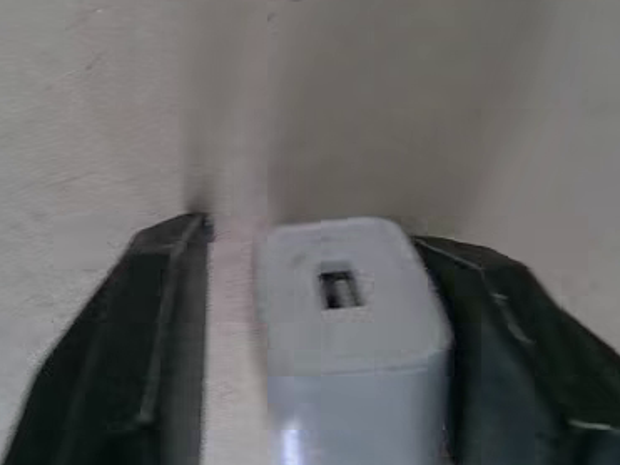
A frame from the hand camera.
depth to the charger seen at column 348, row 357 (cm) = 7.7
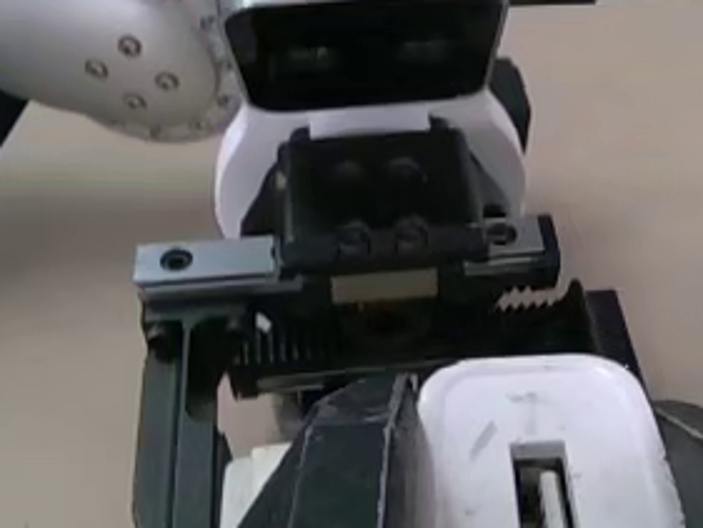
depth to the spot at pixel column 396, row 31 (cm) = 16.1
